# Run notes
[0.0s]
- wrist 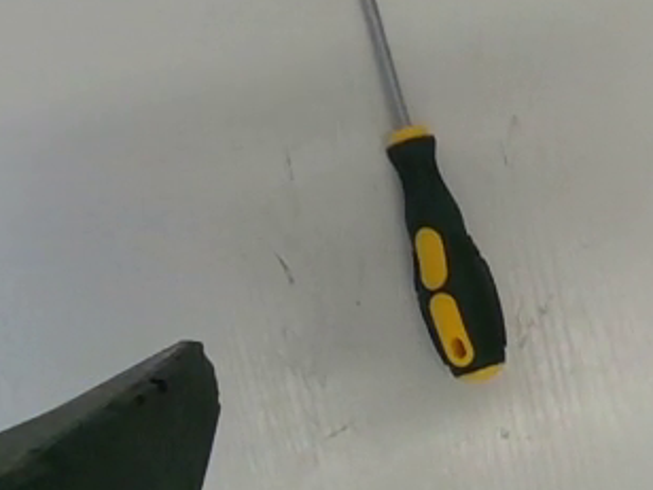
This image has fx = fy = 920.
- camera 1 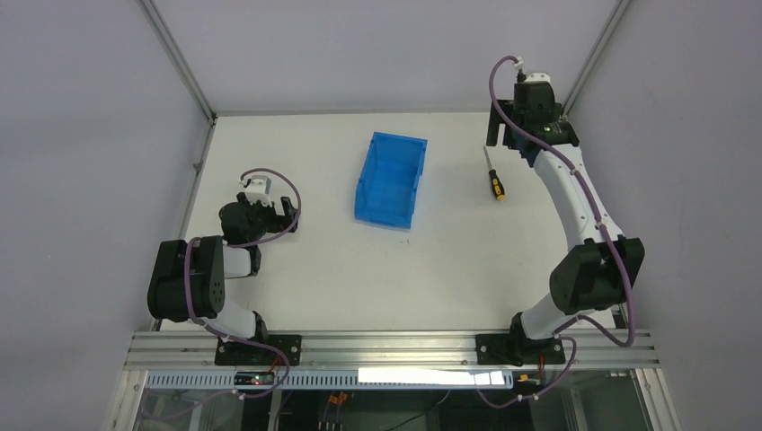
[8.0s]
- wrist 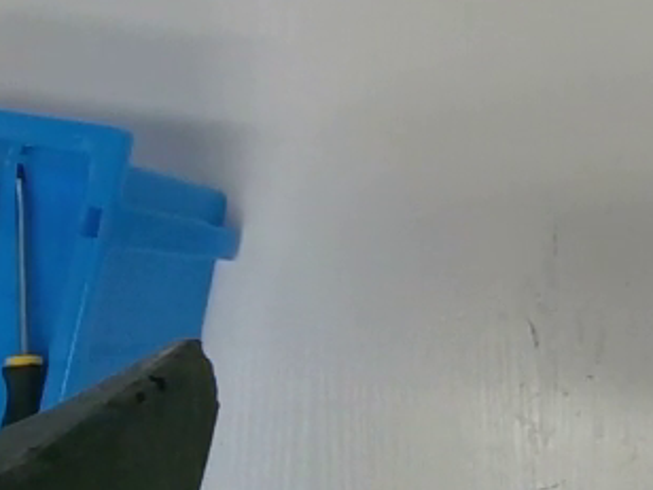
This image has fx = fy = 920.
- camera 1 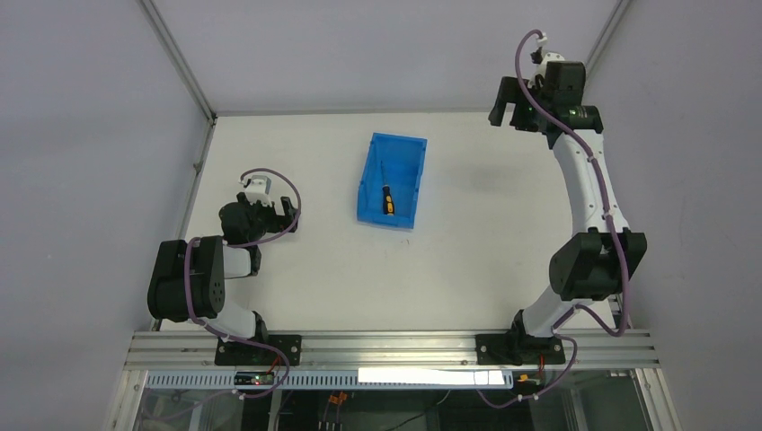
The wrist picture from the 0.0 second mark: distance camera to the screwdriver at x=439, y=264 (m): 0.348
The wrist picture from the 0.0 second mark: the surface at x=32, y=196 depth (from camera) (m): 0.388
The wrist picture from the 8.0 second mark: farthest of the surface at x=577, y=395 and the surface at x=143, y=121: surface at x=143, y=121
